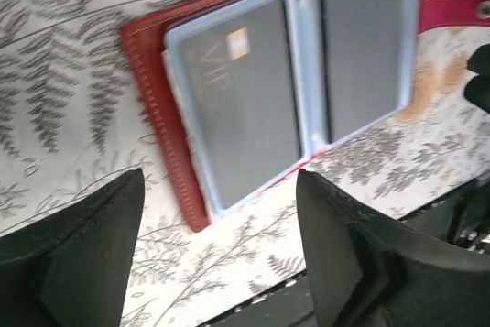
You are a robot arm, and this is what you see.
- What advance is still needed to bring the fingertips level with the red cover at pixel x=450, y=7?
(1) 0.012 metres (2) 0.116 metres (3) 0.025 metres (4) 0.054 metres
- (2) 0.116 metres
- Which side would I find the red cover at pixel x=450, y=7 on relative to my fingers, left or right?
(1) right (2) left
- (1) right
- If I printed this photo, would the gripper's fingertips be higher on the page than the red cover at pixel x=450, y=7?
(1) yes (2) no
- (2) no
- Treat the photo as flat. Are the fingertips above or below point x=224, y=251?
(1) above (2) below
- (1) above
